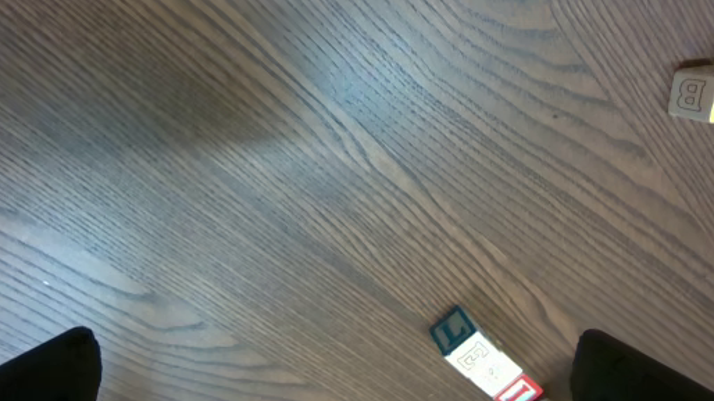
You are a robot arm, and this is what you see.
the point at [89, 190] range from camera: 242mm
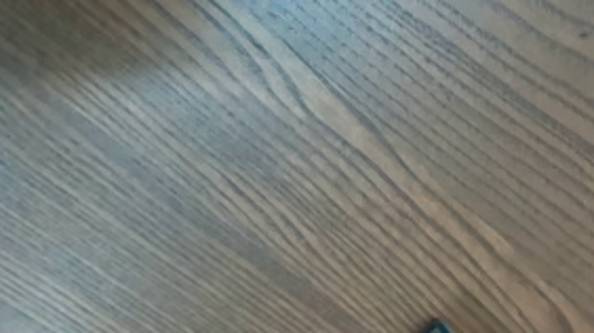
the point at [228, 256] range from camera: 295mm
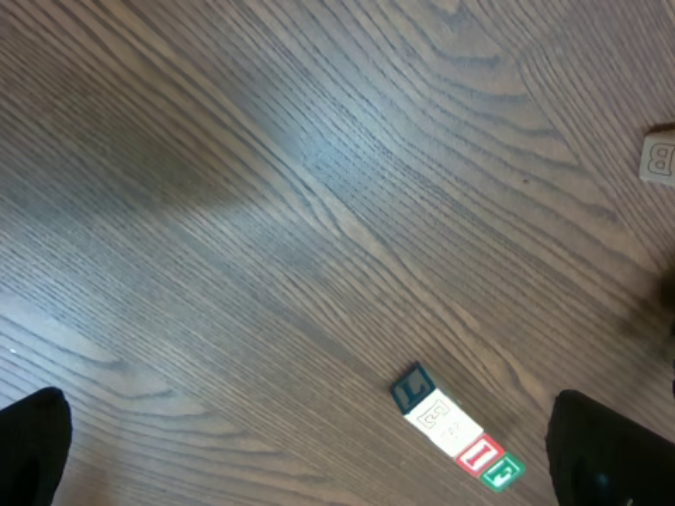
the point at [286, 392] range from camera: 311mm
